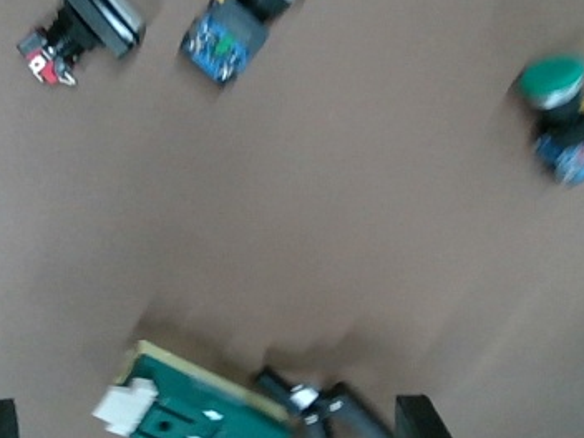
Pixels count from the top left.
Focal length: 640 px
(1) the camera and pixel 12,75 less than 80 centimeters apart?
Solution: Yep
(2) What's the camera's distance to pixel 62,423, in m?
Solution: Approx. 0.441 meters
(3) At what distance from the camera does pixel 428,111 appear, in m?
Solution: Approx. 0.410 meters
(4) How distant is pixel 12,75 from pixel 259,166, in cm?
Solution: Approx. 15.4 centimeters
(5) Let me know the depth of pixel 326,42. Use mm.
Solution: Approx. 378 millimeters
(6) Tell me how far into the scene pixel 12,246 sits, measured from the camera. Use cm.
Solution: Approx. 38.5 centimeters
